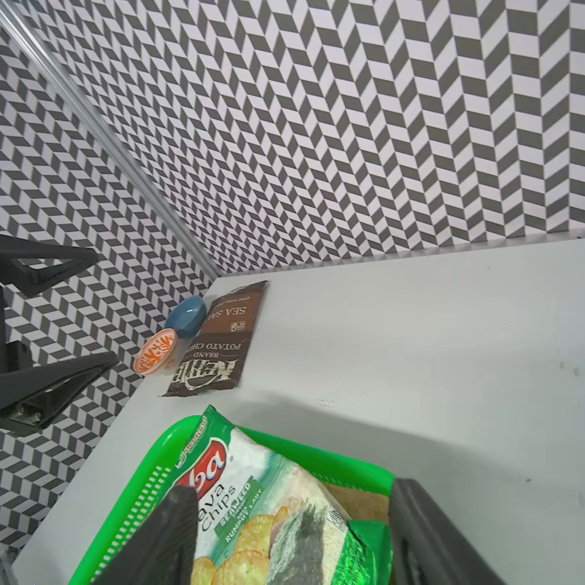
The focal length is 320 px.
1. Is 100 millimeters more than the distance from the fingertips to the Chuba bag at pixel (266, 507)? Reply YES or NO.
NO.
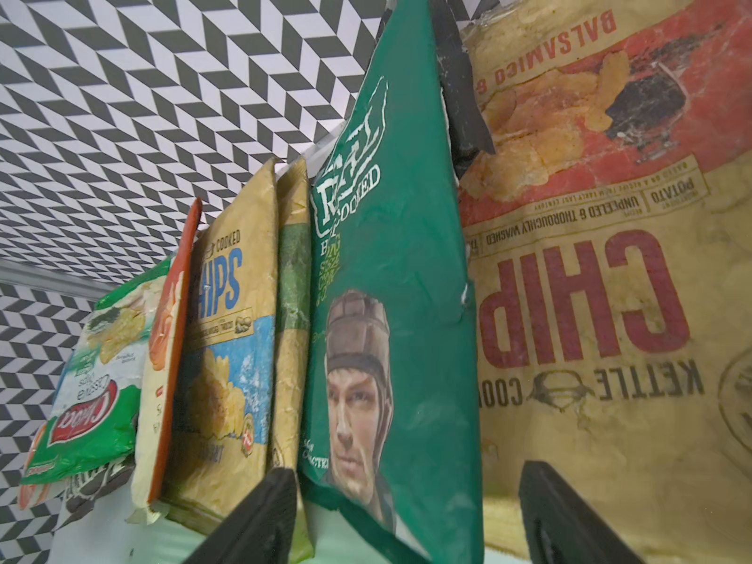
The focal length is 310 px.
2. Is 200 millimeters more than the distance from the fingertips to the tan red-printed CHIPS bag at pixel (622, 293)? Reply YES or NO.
YES.
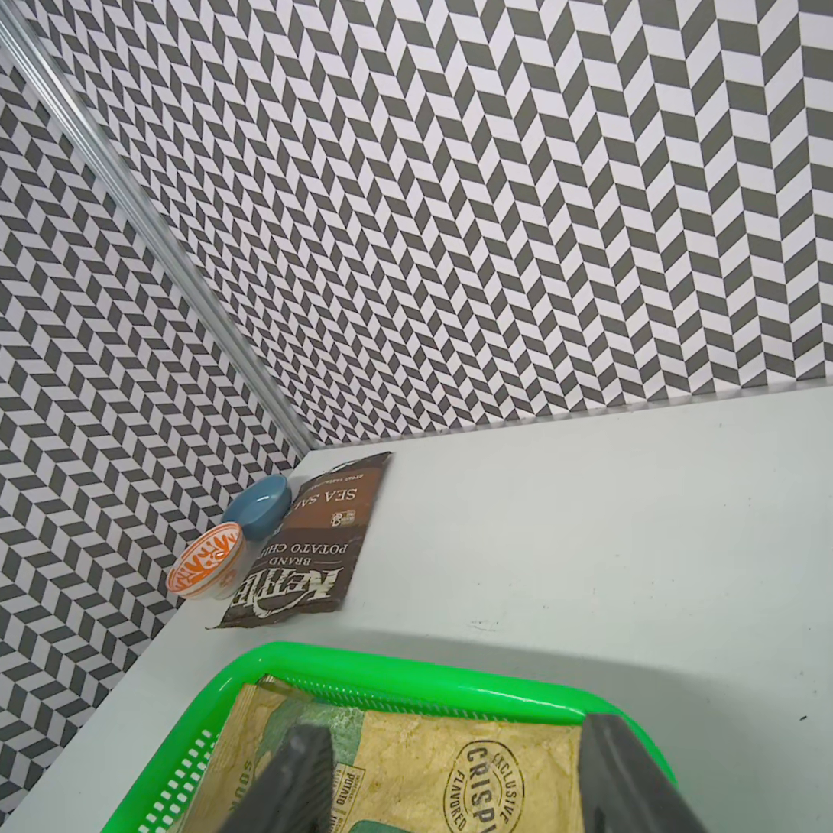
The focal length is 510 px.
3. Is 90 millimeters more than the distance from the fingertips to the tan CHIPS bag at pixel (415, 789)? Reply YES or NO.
NO.
